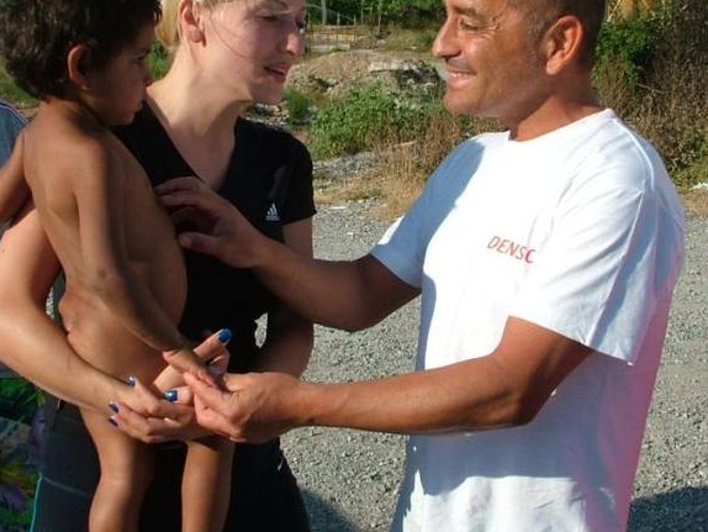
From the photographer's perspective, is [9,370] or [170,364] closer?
[170,364]

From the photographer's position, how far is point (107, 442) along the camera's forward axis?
2091 millimetres

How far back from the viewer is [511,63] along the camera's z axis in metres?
1.95

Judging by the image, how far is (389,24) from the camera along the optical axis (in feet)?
122

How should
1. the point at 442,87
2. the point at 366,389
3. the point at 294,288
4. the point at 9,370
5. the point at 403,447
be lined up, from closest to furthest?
1. the point at 366,389
2. the point at 294,288
3. the point at 9,370
4. the point at 403,447
5. the point at 442,87

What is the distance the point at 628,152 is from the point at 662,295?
0.24m

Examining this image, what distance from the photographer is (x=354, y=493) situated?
14.5 feet

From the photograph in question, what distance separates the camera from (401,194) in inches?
363

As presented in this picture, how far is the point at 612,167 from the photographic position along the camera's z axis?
1828mm

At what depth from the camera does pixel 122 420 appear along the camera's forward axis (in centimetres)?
202

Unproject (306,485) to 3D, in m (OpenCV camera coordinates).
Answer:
(-0.19, 0.87, 4.51)

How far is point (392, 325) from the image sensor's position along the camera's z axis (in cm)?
637

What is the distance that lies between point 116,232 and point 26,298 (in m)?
0.27

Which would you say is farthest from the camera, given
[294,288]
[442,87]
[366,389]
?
[442,87]

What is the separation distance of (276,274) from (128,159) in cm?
37

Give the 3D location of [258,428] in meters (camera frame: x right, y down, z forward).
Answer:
(-0.16, 0.28, 1.95)

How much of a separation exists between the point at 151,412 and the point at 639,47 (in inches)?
438

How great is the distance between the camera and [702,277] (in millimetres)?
7248

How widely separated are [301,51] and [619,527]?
1.07 metres

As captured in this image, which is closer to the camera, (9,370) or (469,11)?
(469,11)

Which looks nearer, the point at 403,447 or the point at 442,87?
the point at 403,447

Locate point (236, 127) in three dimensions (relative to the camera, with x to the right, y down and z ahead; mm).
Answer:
(-240, -281, 2296)

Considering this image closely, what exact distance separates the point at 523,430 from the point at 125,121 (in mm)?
899
